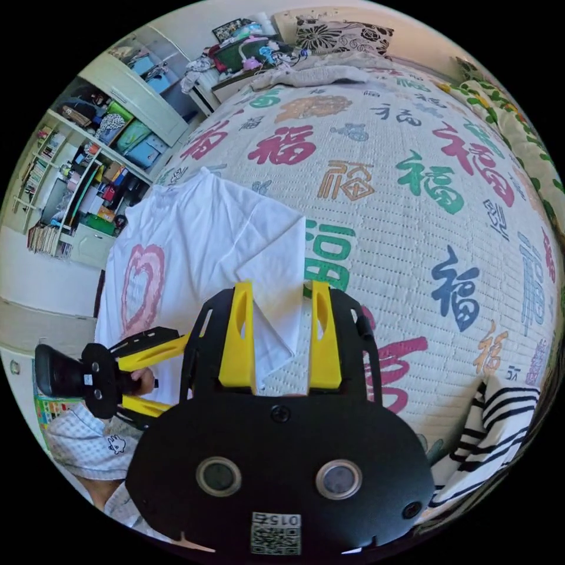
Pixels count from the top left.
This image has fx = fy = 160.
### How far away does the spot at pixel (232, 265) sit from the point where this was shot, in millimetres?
From the lens, the spot at pixel (232, 265) is about 220 millimetres away.

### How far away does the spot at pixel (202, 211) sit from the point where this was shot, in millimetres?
From the lens, the spot at pixel (202, 211) is about 268 millimetres away.

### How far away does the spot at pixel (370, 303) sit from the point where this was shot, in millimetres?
From the lens, the spot at pixel (370, 303) is about 153 millimetres away.

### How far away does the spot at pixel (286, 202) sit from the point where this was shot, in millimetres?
From the lens, the spot at pixel (286, 202) is about 209 millimetres away.

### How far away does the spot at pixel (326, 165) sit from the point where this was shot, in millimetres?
From the lens, the spot at pixel (326, 165) is about 200 millimetres away.

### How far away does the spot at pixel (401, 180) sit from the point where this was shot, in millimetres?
From the lens, the spot at pixel (401, 180) is about 156 millimetres away.

